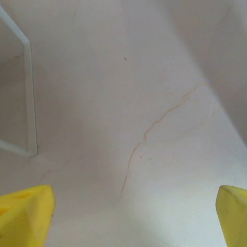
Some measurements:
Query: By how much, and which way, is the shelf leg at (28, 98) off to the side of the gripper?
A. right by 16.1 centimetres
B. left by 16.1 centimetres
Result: B
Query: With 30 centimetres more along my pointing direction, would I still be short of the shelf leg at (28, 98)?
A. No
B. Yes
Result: A
